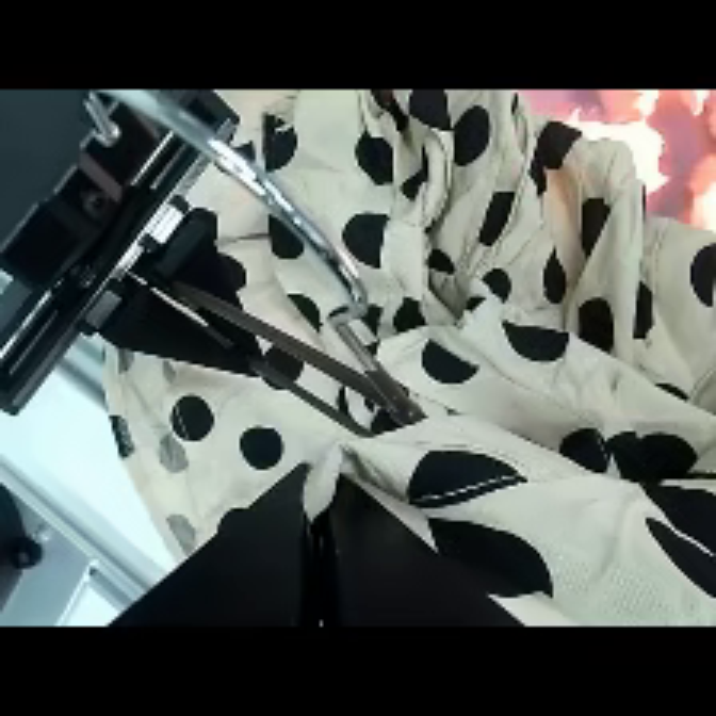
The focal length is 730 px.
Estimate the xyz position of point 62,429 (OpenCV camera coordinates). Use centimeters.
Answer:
(-16.6, 2.2, 48.9)

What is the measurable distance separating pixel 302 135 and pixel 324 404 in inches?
5.63

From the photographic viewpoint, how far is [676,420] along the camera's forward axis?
0.308 metres

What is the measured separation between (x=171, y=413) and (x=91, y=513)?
0.306ft

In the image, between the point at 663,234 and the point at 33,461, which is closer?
the point at 663,234

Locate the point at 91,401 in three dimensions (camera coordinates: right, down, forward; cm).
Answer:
(-14.4, 0.3, 48.0)

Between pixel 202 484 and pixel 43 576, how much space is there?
125 mm

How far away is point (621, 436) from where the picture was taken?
12.29 inches

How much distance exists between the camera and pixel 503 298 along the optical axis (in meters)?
0.333

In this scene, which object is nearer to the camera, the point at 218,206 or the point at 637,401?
the point at 637,401

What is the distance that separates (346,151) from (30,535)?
316 mm

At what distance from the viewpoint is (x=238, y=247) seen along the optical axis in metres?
0.423

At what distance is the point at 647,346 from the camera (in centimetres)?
31.9

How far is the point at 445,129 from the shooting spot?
1.086 feet

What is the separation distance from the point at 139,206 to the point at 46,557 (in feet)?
1.003

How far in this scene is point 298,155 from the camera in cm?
33.5

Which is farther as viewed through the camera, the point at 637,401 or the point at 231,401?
the point at 231,401

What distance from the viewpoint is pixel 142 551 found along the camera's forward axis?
1.535ft

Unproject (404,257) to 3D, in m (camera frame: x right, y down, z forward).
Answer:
(0.041, -0.062, 0.325)

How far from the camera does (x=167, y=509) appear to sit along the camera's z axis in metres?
0.456

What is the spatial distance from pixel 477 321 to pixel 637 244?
0.250 feet
